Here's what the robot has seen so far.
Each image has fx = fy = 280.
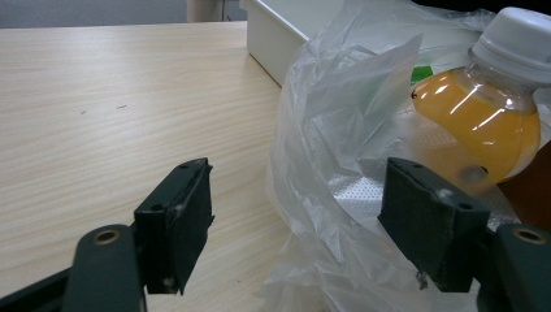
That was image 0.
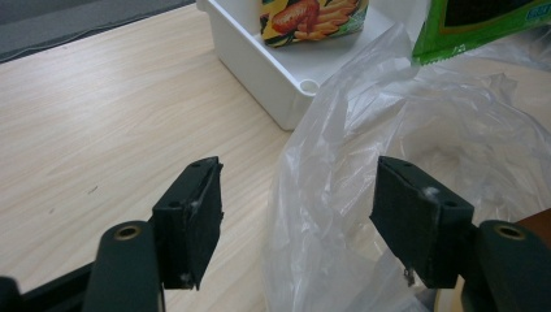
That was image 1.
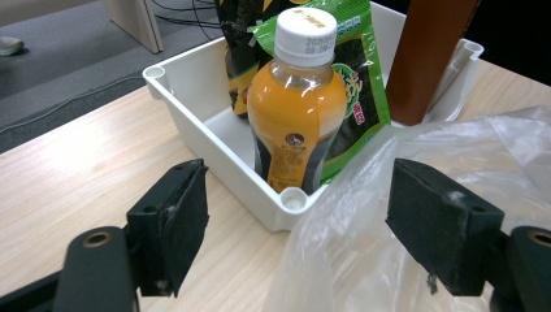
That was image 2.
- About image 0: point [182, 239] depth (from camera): 7 centimeters
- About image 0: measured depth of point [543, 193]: 18 centimeters
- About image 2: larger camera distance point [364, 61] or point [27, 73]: Point [27, 73]
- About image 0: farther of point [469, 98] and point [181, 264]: Point [469, 98]
